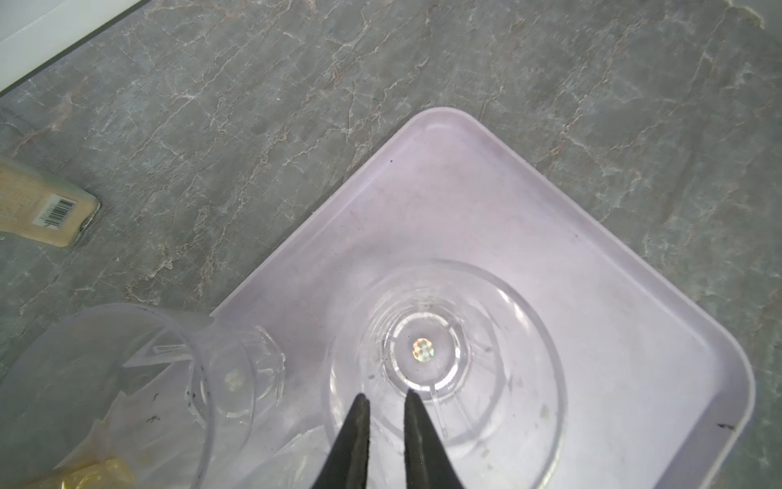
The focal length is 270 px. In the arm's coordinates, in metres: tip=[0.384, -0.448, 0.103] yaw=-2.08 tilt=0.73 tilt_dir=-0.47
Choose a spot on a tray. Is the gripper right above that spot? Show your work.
Tray: pixel (446, 196)
Spot straight below the gripper: (390, 369)
Error right in the picture ≈ 0.044 m
Error up in the picture ≈ 0.113 m
Picture right, in the arm's axes = (cos(yaw), sin(yaw)) = (cos(-2.08), sin(-2.08)) = (-0.487, -0.873)
Picture up, in the arm's axes = (-sin(yaw), cos(yaw)) = (0.873, -0.487)
Move = error right × picture right + error up × picture up = 0.044 × (-0.487, -0.873) + 0.113 × (0.873, -0.487) = (0.077, -0.093) m
Goal = tip + move = (0.384, -0.448) + (0.077, -0.093) = (0.461, -0.541) m
Length of the move = √(0.077² + (-0.093)²) = 0.121 m
Lined up (within 0.02 m)? 0.121 ≥ 0.02, so no
